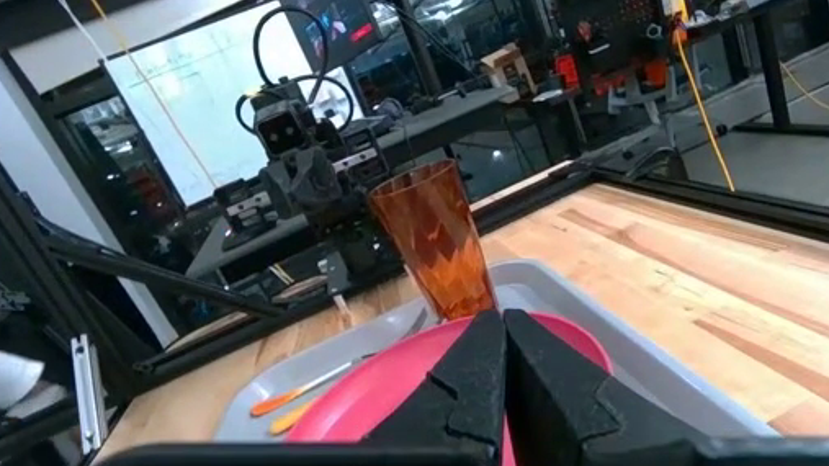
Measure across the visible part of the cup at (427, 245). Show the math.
Real span: about 7.5 cm
Opposite edges: (401, 254), (477, 231)
Apparent span = sqrt((477 - 401)^2 + (254 - 231)^2) = 79 px
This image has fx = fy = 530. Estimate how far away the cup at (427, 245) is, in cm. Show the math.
Depth = focal length * real span / apparent span = 530 * 7.5 / 79 = 50.3 cm
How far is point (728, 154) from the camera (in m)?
3.185
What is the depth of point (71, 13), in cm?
297.3
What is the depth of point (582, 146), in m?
3.843
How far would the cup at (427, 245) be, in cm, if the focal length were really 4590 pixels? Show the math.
Depth = focal length * real span / apparent span = 4590 * 7.5 / 79 = 435.8 cm
